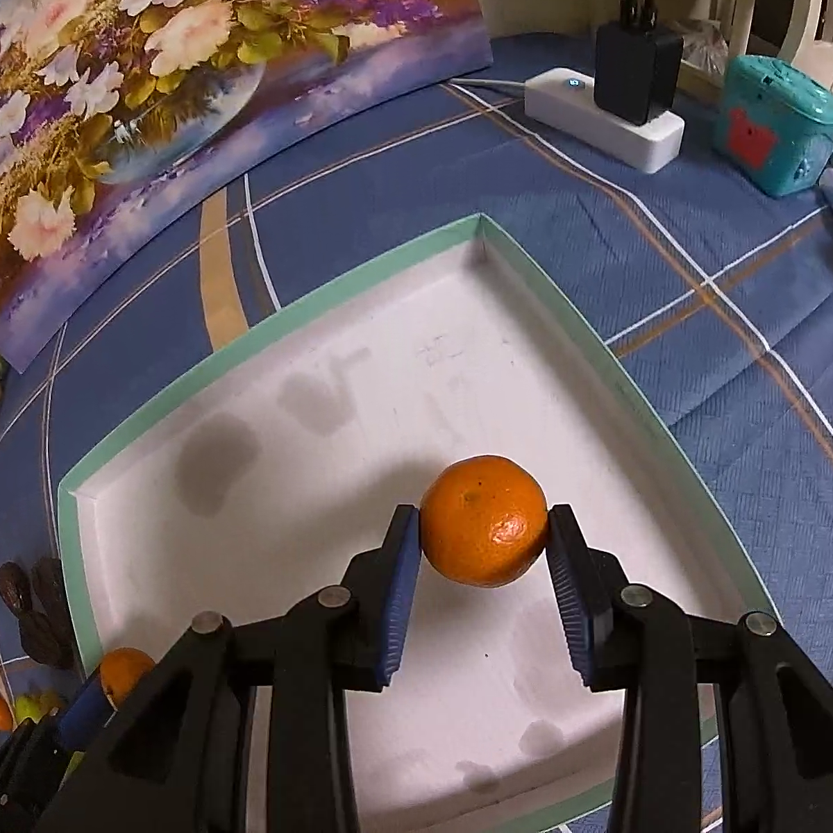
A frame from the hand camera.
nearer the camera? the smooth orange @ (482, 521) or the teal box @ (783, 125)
It's the smooth orange.
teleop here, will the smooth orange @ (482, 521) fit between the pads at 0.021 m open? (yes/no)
No.
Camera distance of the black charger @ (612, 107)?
21.4 cm or so.
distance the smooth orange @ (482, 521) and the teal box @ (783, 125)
Straight line: 28.4 cm.
